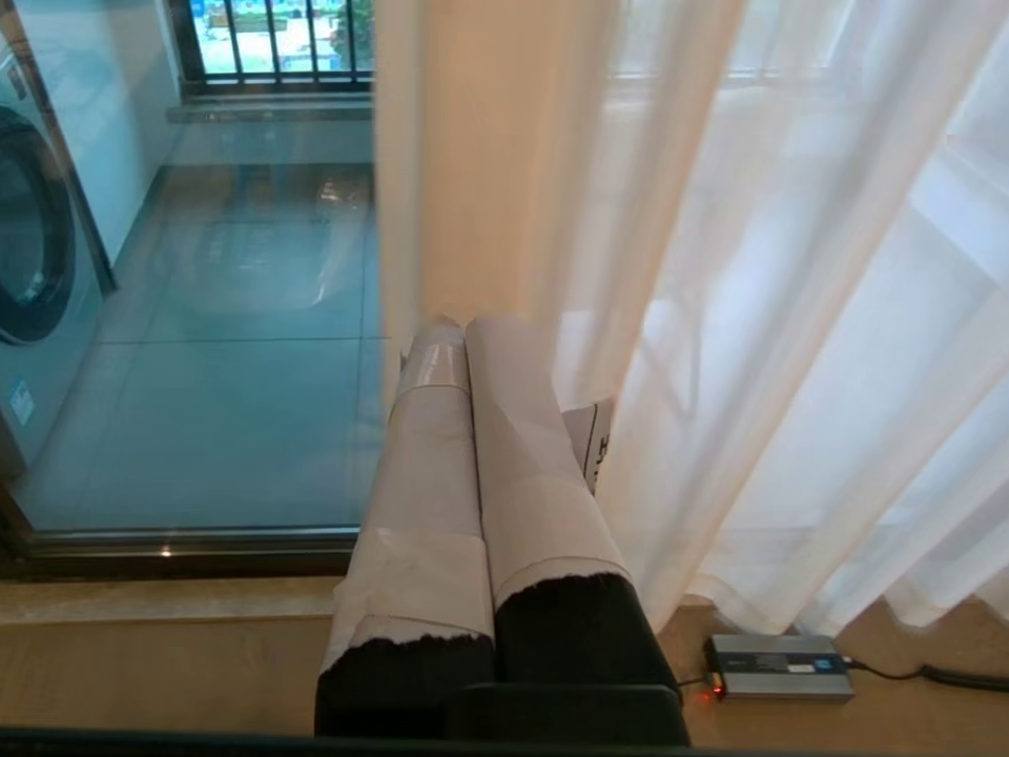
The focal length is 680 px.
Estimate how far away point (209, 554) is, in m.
1.29
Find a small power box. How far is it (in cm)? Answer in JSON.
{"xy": [761, 666], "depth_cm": 123.0}
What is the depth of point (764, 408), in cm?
82.7
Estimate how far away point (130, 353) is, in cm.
100.0
